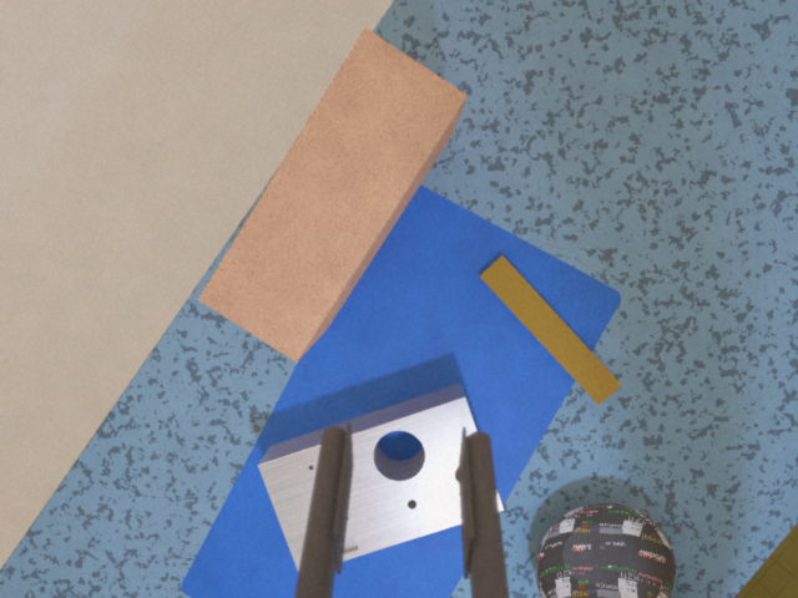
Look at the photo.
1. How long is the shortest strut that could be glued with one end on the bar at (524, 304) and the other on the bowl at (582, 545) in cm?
Approx. 9 cm.
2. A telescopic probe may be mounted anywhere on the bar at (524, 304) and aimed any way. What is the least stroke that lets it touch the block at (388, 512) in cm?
Approx. 9 cm.
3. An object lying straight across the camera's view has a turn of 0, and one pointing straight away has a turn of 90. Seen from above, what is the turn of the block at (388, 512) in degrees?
Approx. 19°.
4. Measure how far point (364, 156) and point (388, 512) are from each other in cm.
Approx. 33 cm.
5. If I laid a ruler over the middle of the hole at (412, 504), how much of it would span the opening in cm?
Approx. 1 cm.
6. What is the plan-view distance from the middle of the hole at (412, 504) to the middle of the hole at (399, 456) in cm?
Approx. 5 cm.
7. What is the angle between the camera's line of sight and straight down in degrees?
Approx. 6°.
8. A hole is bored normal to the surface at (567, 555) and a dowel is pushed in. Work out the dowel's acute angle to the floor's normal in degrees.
Approx. 4°.
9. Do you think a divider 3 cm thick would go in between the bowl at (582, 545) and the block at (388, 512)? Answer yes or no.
Yes.
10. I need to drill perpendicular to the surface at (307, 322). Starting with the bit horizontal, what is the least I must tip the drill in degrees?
Approx. 90°.
